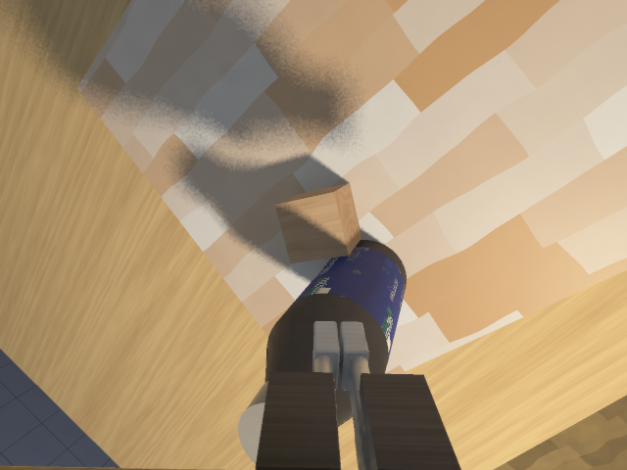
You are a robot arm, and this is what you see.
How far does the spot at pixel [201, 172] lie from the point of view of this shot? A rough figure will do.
around 26 cm
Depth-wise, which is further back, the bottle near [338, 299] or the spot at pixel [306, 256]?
the spot at pixel [306, 256]
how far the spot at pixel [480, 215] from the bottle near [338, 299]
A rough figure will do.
around 11 cm
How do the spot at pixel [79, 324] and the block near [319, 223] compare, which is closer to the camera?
the block near [319, 223]
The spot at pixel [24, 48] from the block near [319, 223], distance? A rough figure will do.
around 28 cm
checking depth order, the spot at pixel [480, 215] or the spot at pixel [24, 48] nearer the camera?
the spot at pixel [480, 215]
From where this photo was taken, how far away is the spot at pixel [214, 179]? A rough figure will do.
around 26 cm
